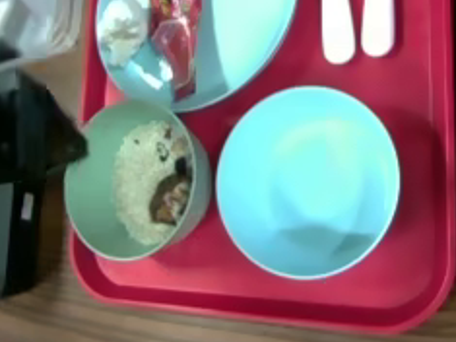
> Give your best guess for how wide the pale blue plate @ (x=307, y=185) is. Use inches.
4.5 in
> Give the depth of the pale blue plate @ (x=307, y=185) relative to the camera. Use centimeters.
43.3 cm
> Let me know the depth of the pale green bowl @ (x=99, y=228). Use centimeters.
50.0 cm
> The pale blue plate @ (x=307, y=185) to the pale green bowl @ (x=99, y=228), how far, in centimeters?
17.2 cm
